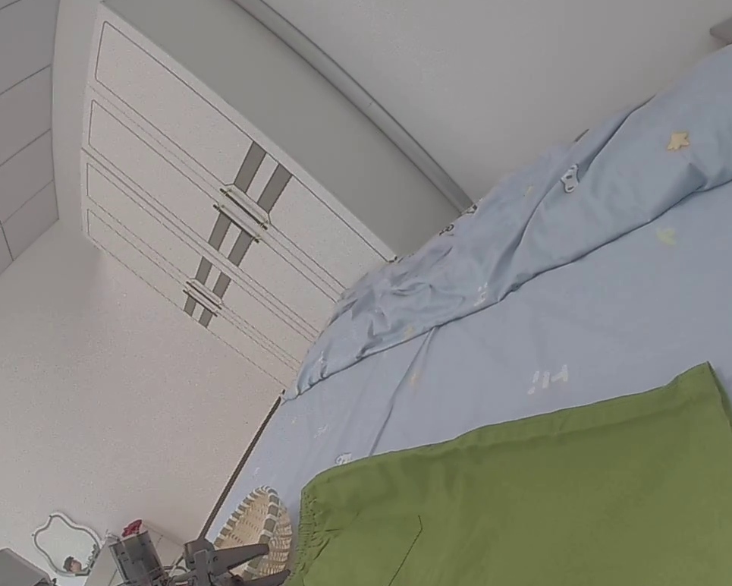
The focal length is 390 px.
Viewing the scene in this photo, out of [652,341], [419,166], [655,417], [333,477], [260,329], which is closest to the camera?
[655,417]

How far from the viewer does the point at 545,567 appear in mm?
198

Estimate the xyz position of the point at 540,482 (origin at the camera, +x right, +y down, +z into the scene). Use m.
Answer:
(0.138, 0.147, 0.267)

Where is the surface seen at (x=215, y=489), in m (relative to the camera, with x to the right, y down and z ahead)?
(-1.391, 1.619, 3.111)

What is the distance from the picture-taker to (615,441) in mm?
243

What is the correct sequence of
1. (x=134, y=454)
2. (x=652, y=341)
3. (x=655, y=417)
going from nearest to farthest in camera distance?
(x=655, y=417) → (x=652, y=341) → (x=134, y=454)

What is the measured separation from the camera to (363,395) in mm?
787

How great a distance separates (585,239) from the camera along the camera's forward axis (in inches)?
19.72

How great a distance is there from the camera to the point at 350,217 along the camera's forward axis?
1.448 meters

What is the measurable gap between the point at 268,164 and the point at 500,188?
36.21 inches

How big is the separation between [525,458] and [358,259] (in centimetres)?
130.3

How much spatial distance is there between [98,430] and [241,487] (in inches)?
99.63

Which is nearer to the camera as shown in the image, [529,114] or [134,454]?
[529,114]

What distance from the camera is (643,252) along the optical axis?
402 mm

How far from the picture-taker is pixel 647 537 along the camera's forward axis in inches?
6.48

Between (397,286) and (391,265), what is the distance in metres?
0.418

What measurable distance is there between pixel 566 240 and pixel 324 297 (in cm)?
138.0

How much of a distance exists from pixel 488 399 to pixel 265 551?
1.247 ft

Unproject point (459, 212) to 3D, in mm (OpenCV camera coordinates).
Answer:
(414, -376, 1808)

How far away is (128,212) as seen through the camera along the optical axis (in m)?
2.025

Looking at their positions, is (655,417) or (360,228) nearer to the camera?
(655,417)

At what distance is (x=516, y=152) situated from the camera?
1.526m

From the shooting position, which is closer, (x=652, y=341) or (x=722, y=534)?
(x=722, y=534)
